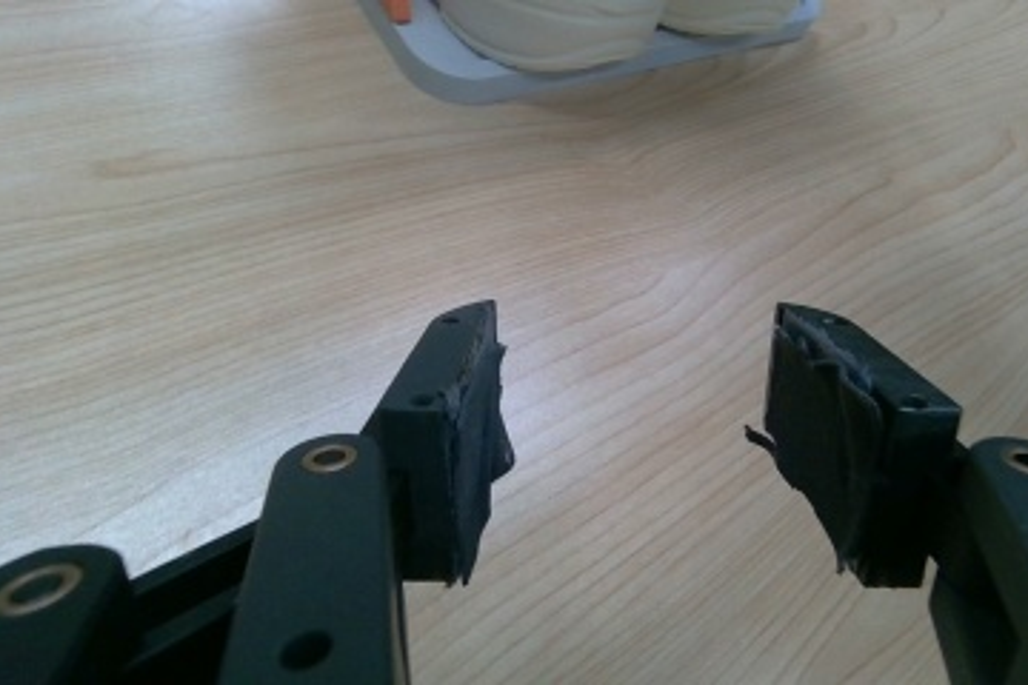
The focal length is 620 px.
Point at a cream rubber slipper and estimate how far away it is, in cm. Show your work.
Position in the image: (535, 35)
Endpoints: (458, 35), (649, 35)
Apparent span = 649 - 458 = 191 px
Actual span ~ 7.1 cm
Depth = focal length * actual span / apparent span = 620 * 7.1 / 191 = 23.0 cm
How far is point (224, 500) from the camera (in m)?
0.146
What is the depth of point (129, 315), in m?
0.157
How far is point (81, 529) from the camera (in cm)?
13.5
